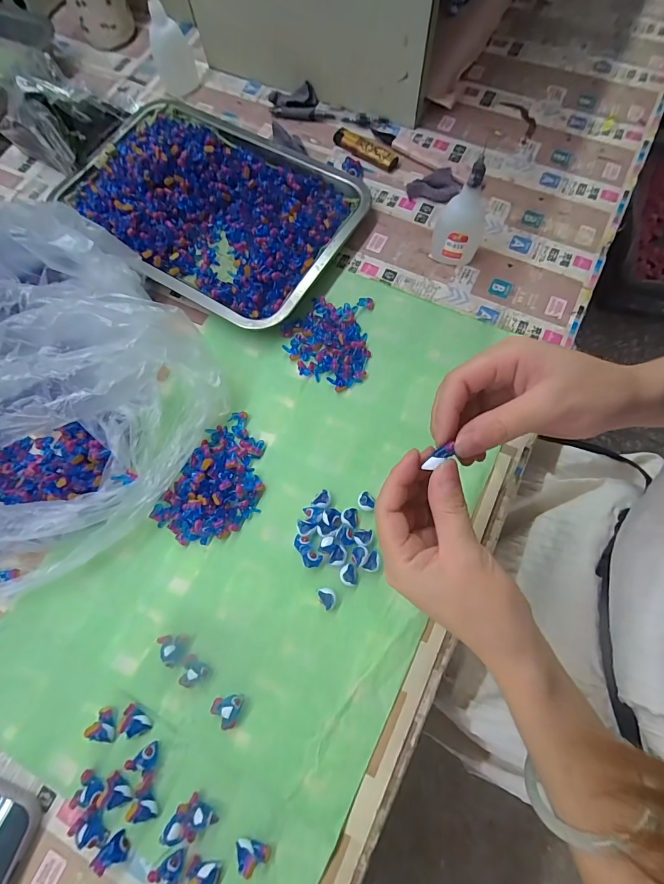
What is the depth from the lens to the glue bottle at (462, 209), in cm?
36.2
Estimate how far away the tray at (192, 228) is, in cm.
42.0
